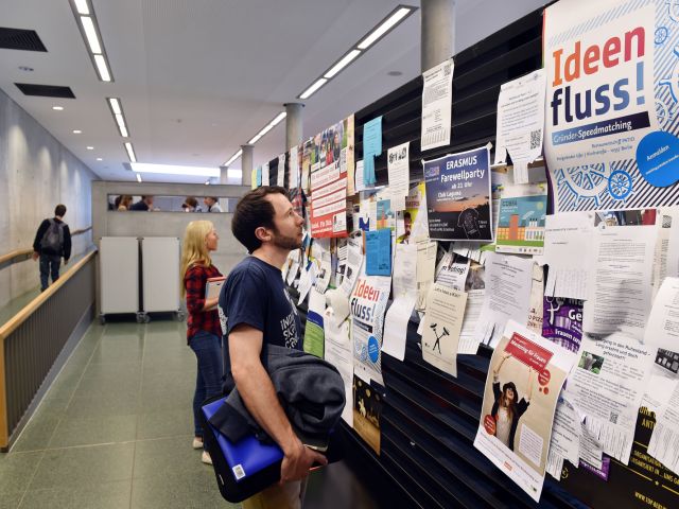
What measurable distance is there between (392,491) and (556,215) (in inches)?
39.7

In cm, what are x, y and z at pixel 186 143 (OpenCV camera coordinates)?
(-434, -314, 1369)

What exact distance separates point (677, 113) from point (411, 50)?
22.0 feet

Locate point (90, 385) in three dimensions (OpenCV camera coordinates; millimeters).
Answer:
(-2281, 1201, 4430)

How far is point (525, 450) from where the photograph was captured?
0.95m

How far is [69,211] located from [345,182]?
50.9 feet

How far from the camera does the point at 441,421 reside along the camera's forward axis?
125 cm

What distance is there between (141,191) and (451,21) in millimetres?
5290

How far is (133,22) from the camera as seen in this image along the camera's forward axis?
571cm

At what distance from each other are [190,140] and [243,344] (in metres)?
12.9

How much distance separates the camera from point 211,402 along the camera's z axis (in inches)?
56.4

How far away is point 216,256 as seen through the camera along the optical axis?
845 cm

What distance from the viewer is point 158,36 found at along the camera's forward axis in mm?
6113

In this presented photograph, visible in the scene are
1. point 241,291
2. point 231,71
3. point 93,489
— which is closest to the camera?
point 241,291

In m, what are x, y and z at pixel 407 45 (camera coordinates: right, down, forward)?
(0.94, -2.87, 6.62)

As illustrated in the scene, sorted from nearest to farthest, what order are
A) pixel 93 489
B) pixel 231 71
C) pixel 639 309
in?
pixel 639 309
pixel 93 489
pixel 231 71

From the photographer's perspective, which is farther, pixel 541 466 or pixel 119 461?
pixel 119 461

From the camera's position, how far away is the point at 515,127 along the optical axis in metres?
0.99

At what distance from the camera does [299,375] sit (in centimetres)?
133

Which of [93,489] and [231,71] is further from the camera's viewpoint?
[231,71]

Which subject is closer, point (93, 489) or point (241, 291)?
point (241, 291)

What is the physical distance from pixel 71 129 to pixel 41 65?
5.07 m

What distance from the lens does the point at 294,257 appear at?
8.39ft
